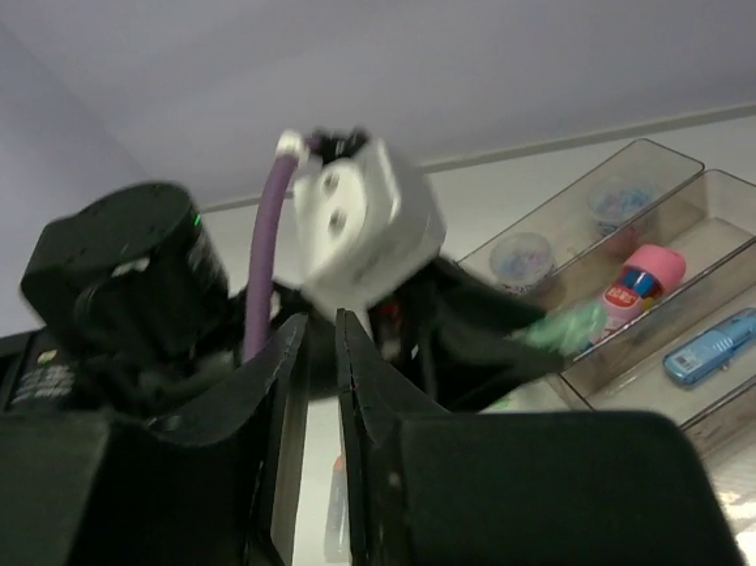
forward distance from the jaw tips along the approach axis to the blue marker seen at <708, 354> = 4.4 in
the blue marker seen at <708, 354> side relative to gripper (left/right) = right
